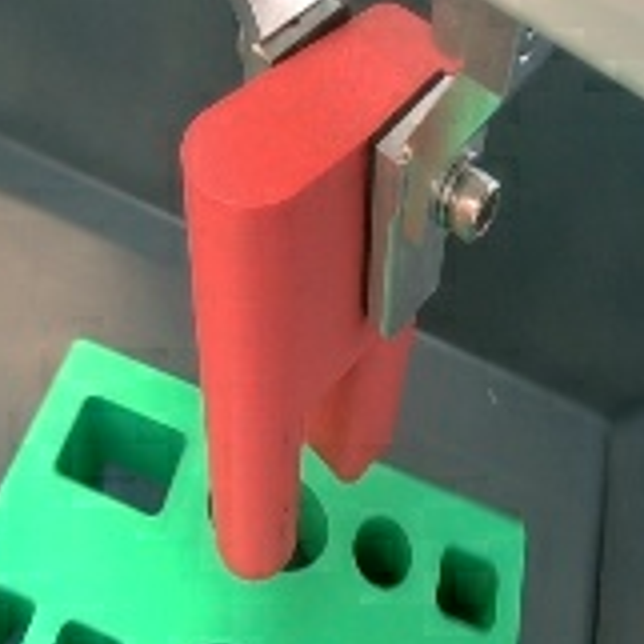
- How far back from the lens is the spot at (54, 230)?
- 16.1 inches
- quick check: the spot at (582, 606) or the spot at (342, 98) closer to cam?
- the spot at (342, 98)
- Quick one: depth of the spot at (2, 182)?
- 16.7 inches
